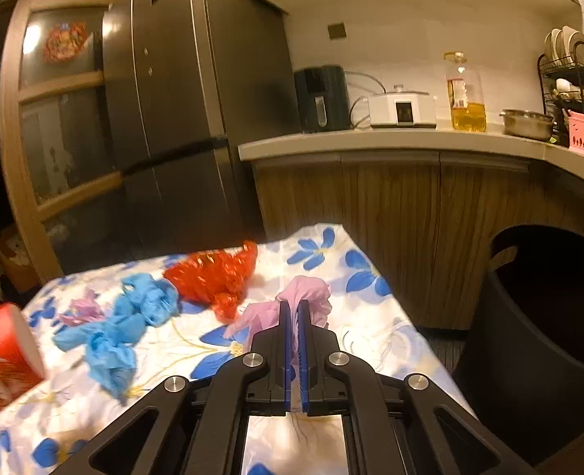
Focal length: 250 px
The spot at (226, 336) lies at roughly 22.5 centimetres from the camera.
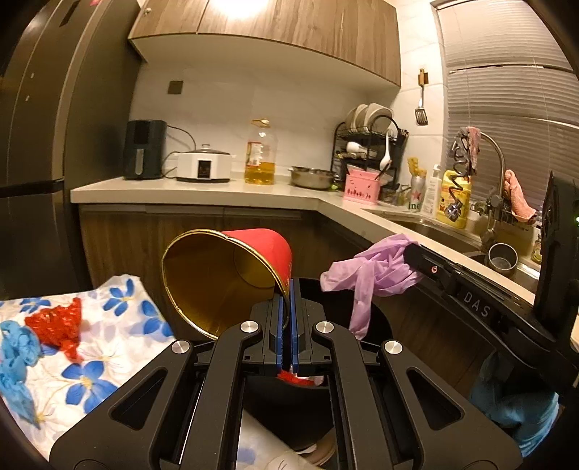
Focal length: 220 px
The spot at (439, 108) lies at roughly 78.3 centimetres from the camera.
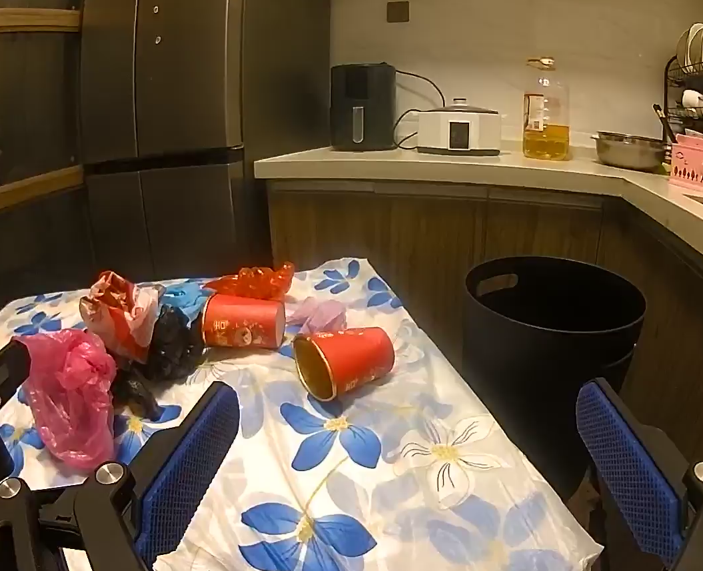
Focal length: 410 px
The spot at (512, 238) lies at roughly 97.1 centimetres from the camera.
